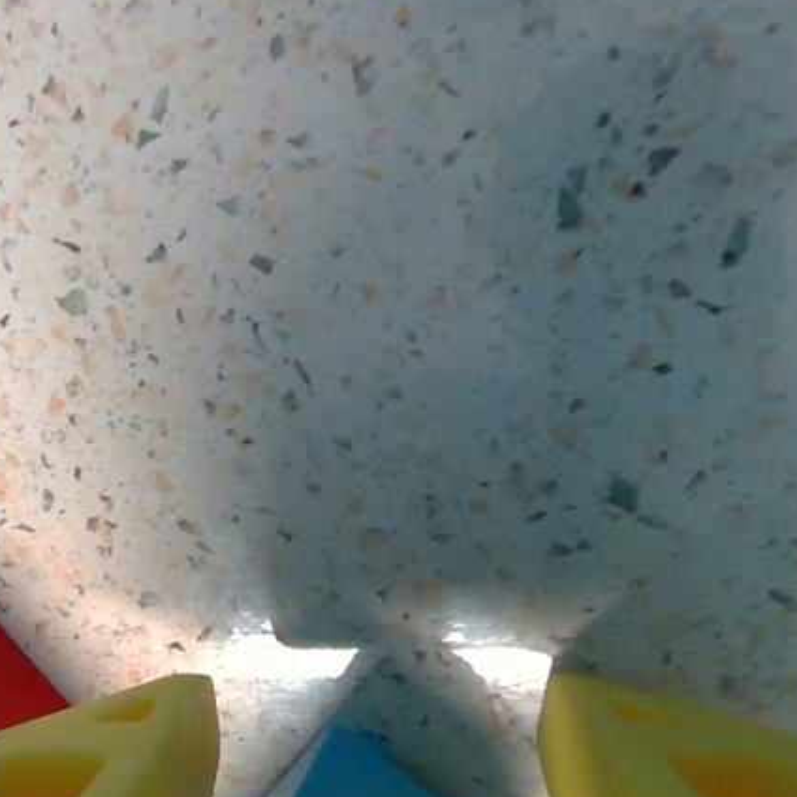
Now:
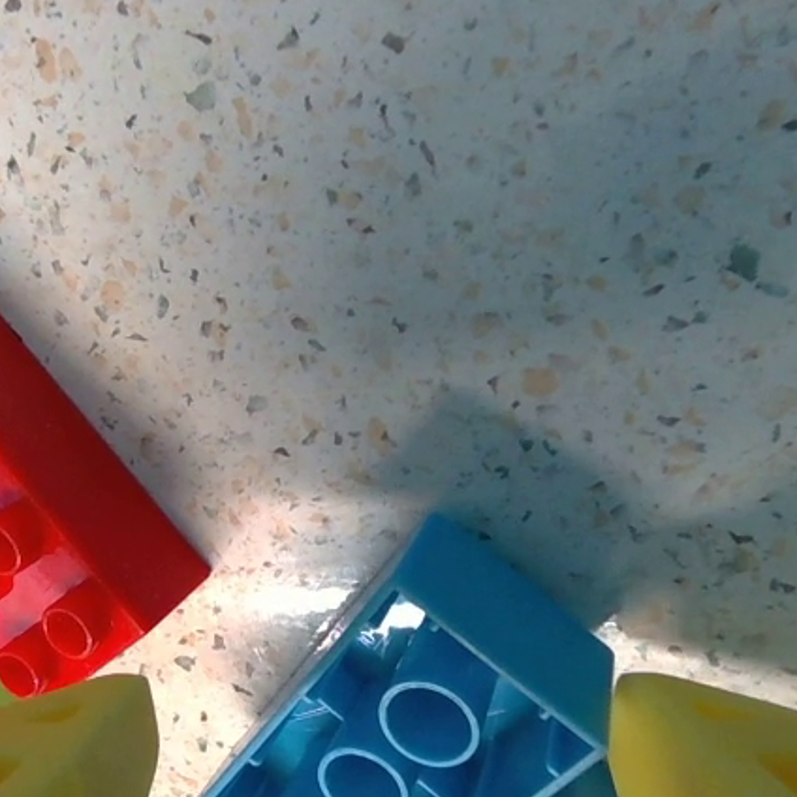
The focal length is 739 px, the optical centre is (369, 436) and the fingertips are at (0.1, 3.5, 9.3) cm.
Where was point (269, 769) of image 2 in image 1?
out of view
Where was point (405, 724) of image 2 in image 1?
out of view
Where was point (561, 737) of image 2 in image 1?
out of view
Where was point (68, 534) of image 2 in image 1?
out of view
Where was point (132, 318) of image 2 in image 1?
[18, 509]
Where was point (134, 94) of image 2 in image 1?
[5, 295]
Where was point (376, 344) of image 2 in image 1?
[264, 551]
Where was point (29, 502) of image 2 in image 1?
out of view
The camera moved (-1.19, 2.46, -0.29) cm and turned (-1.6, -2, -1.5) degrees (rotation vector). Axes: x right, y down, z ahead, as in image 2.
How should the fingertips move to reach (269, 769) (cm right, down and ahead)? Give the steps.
In image 1: out of view, so can't triangulate
Depth ≈ 11.6 cm
Right of the camera = (x − centre x) × depth / focal length = (269 − 369) × 11.6 / 739 = -1.6 cm
Down from the camera = (y − centre y) × depth / focal length = (769 − 436) × 11.6 / 739 = 5.2 cm
Offset = (right, down, depth) − fingertips = (-1.6, 5.2, 11.6) − (0.1, 3.5, 9.3) = (-1.7, 1.7, 2.3) cm
Is that point where the fingertips would close? no
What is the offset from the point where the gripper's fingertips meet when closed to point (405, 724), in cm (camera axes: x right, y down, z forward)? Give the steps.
In image 1: out of view, so can't triangulate
Depth ≈ 9.8 cm
Right of the camera = (x − centre x) × depth / focal length = (405 − 369) × 9.8 / 739 = 0.5 cm
Down from the camera = (y − centre y) × depth / focal length = (724 − 436) × 9.8 / 739 = 3.8 cm
Offset = (right, down, depth) − fingertips = (0.5, 3.8, 9.8) − (0.1, 3.5, 9.3) = (0.4, 0.3, 0.5) cm
Is that point where the fingertips would close? yes
